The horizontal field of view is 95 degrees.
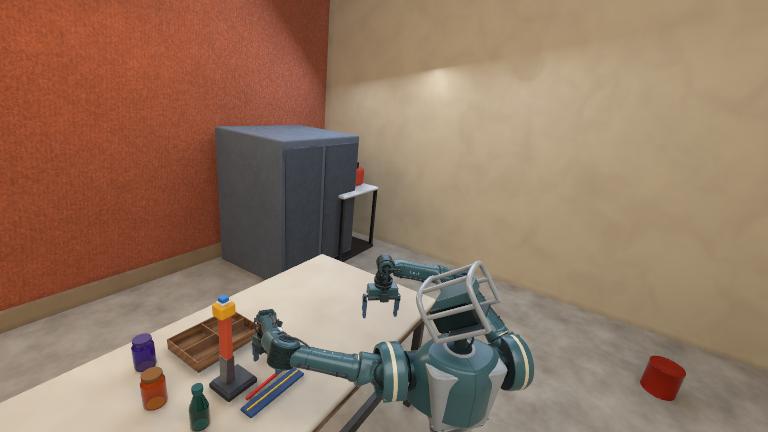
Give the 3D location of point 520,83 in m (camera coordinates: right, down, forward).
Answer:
(1.364, -1.324, 3.539)

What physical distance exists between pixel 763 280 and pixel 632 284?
89.0cm

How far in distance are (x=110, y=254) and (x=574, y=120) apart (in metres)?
4.388

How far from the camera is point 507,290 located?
3924mm

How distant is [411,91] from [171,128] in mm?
2545

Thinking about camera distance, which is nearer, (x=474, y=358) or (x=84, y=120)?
(x=474, y=358)

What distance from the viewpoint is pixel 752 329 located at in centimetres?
301.5

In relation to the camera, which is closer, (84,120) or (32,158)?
(32,158)

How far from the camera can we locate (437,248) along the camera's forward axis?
4.463 metres

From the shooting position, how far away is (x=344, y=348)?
160.7cm

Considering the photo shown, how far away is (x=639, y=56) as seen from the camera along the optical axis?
300.8cm

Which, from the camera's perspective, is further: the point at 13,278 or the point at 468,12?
the point at 468,12

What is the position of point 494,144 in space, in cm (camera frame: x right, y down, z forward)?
(118.8, -76.8, 380.6)

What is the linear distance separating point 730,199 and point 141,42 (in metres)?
4.991

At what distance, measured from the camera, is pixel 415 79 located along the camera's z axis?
4.116m

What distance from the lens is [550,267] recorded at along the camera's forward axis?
148.96 inches

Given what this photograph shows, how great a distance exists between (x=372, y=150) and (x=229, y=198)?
188.7 cm

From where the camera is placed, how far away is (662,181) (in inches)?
122.61

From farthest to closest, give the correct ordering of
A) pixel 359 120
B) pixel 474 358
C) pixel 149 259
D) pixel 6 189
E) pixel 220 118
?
pixel 359 120 → pixel 220 118 → pixel 149 259 → pixel 6 189 → pixel 474 358

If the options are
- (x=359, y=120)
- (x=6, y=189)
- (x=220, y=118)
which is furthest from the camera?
(x=359, y=120)

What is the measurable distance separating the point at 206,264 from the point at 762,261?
5.082m

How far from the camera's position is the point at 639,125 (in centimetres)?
311.2

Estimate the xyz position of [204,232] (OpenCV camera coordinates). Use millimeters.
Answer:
(-1934, 178, 3815)
